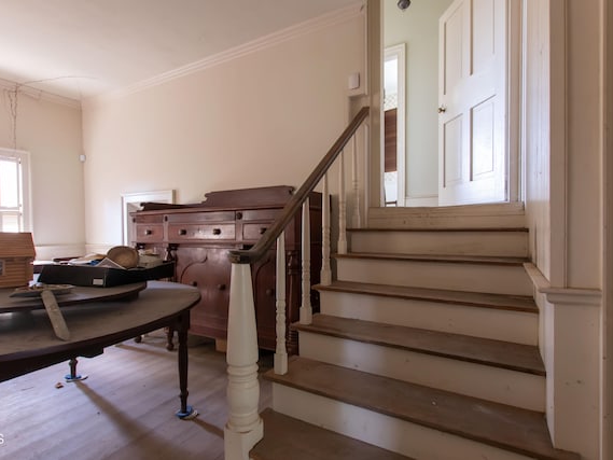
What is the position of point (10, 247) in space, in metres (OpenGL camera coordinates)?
(-1.15, -0.07, -1.21)

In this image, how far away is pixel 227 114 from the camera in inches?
126

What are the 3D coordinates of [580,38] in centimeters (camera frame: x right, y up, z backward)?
(79, 56, -98)

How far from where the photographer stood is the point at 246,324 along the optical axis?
1.20 metres

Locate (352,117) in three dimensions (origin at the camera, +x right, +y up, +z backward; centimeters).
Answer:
(36, 89, -262)

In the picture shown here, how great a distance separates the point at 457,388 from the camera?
1.38 meters

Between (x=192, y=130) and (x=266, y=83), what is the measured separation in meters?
0.99

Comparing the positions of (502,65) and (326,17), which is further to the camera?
(326,17)

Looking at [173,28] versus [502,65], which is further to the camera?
[173,28]

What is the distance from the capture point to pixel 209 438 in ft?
5.35

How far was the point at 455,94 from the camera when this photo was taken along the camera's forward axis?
2.78 m

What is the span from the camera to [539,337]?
4.63 feet

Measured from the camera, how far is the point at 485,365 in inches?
51.6

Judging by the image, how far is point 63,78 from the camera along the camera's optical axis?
354cm

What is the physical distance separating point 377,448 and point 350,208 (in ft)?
5.54

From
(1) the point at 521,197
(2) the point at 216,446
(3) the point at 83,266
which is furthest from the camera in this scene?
(1) the point at 521,197

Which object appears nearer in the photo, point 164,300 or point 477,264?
point 164,300

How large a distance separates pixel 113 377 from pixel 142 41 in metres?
2.82

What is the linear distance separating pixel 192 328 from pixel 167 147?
205 centimetres

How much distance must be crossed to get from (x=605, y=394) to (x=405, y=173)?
2.82 metres

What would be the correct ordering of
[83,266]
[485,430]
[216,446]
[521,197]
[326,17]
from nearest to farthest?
[485,430]
[83,266]
[216,446]
[521,197]
[326,17]

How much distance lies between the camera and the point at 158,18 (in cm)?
255

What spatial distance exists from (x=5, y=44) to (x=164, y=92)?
4.46 ft
